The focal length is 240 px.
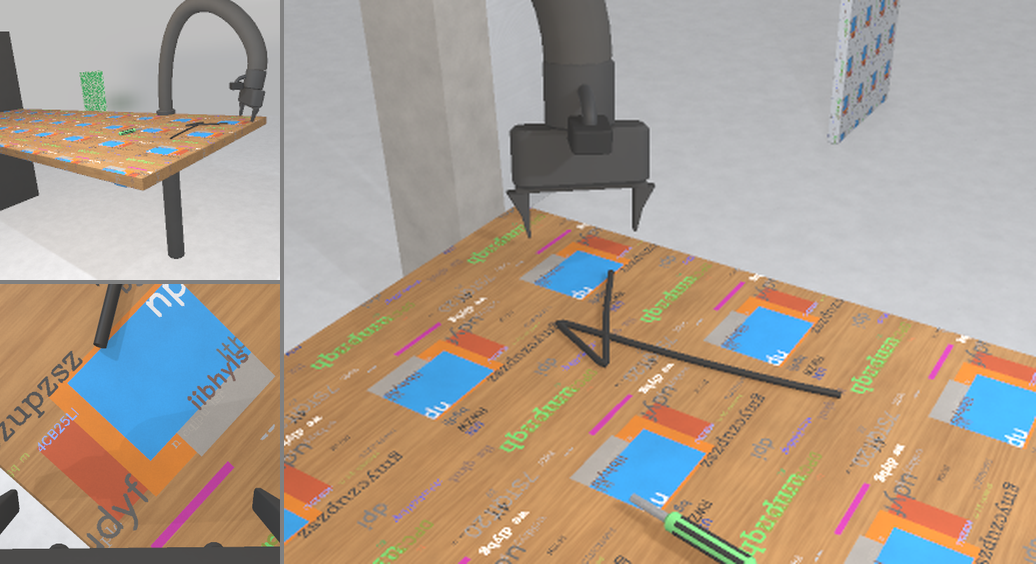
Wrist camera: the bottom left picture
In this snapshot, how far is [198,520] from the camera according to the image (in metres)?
0.12

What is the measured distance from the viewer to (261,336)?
0.12 metres

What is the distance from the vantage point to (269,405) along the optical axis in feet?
0.40

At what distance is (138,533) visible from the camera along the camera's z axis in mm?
117

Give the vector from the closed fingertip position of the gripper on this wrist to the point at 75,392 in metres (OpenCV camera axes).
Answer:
(-0.029, -0.049, 0.007)

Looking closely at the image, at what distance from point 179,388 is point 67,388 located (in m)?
0.05

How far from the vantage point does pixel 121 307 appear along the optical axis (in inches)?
4.55

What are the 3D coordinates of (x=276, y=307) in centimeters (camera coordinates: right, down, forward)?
(6.8, -5.8, 12.1)

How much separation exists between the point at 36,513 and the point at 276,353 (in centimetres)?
92.4

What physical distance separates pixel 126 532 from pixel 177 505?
28 millimetres

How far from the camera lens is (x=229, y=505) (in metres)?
0.12

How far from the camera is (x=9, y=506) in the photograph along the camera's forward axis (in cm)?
9.9

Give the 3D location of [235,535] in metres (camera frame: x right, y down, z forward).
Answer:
(0.048, 0.056, 0.120)

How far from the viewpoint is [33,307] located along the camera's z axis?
0.370ft

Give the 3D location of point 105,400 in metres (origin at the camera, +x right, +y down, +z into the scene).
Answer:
(-0.017, -0.011, 0.116)

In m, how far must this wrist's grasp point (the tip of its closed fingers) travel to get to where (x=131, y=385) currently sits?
0.05

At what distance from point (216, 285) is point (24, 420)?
0.373ft

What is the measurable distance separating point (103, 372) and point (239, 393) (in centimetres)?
6.8

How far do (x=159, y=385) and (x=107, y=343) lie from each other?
1.24 inches

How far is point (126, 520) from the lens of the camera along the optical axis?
0.12 m

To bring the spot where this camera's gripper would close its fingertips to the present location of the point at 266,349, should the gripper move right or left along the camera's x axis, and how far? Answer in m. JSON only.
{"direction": "right", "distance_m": 0.065}
